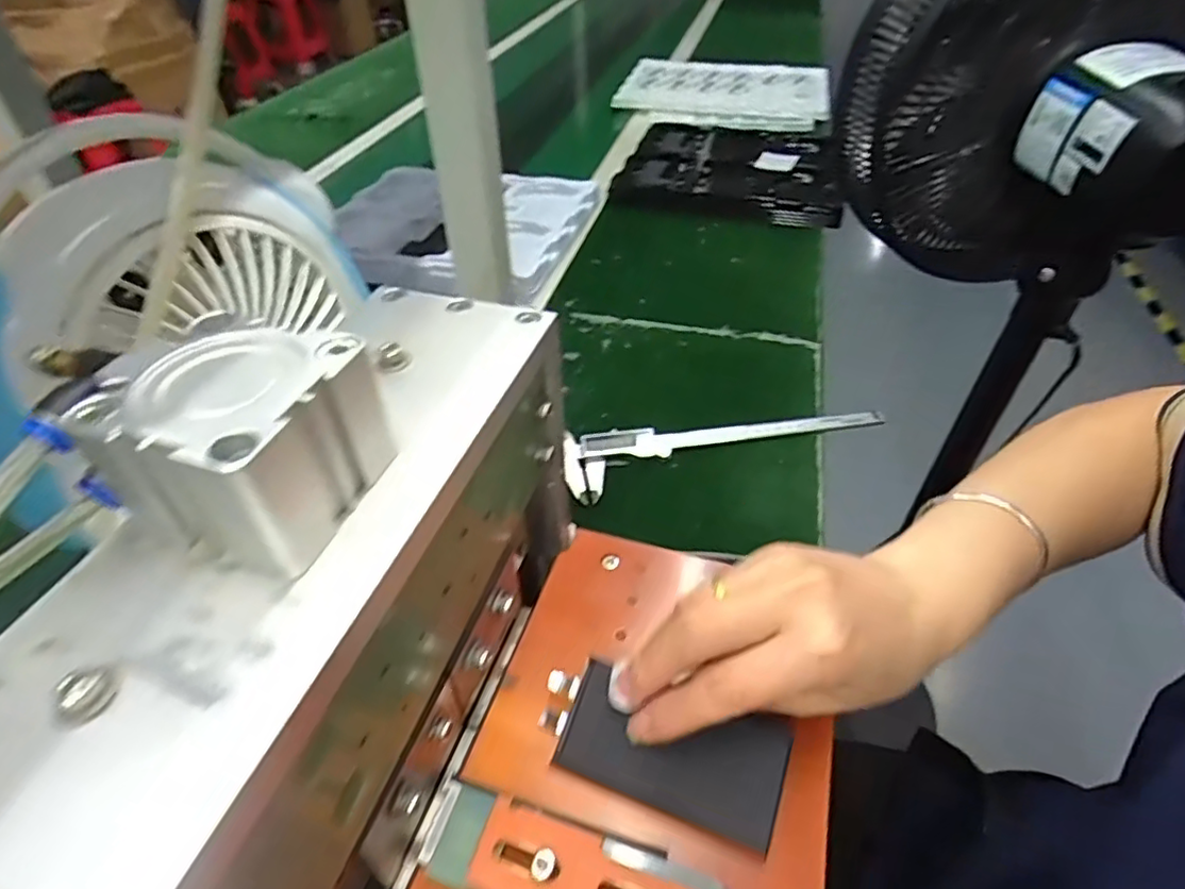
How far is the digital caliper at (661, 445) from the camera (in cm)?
55.1
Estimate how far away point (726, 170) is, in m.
0.970
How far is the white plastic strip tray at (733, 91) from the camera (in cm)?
121.7
